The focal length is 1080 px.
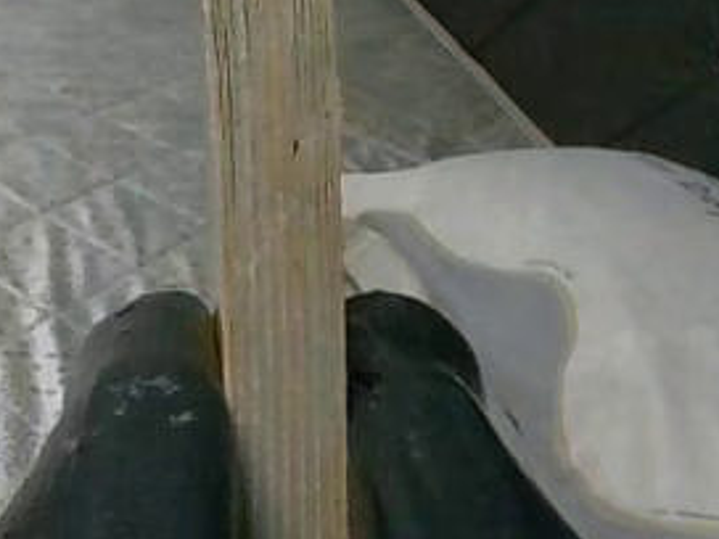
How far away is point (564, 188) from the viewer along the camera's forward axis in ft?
2.490

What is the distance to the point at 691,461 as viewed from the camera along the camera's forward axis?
57.0cm

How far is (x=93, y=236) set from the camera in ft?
2.624

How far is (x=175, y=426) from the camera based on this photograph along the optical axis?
0.228 ft

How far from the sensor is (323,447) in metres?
0.072

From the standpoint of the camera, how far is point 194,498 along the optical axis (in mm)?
64

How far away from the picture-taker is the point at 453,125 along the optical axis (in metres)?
1.166

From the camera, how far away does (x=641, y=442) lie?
1.928 feet

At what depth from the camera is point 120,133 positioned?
94.9 cm

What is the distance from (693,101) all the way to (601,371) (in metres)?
0.474

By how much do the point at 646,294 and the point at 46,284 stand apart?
39.0 cm

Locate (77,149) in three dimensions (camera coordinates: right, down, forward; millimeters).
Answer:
(-241, -104, 900)

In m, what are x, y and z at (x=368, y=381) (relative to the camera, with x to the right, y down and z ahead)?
(0.000, 0.008, 0.079)

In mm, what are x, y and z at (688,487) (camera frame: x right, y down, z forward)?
(160, 108, 563)
